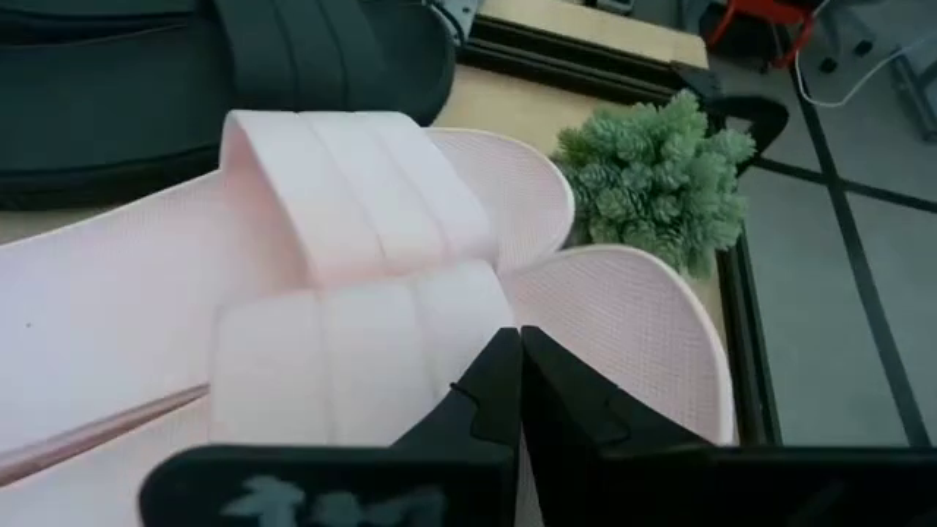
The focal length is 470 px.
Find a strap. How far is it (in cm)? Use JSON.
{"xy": [300, 41], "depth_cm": 21.1}
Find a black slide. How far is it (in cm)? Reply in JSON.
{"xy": [119, 101], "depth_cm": 21.8}
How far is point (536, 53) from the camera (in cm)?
56.0
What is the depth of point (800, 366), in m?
1.390
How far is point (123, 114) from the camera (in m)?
0.215
